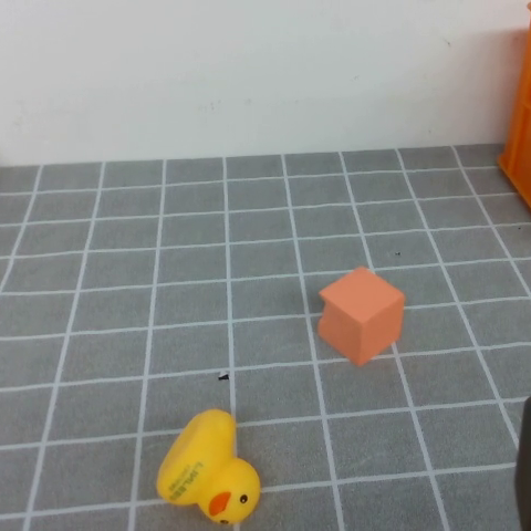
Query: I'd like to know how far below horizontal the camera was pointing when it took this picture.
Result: 39°
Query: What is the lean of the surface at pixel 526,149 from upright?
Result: 1°
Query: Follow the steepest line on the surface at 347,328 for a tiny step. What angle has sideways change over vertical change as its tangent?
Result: 1°
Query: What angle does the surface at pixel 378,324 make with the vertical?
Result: 1°
